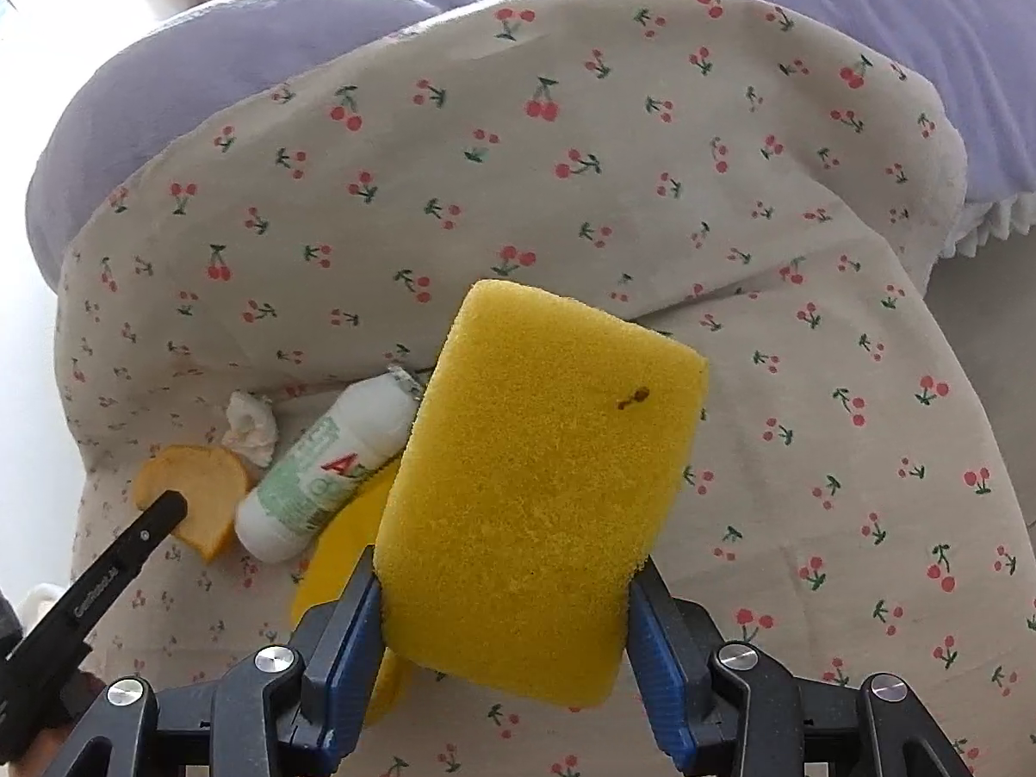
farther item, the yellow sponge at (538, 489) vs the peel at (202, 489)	the peel
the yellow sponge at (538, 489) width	0.053 m
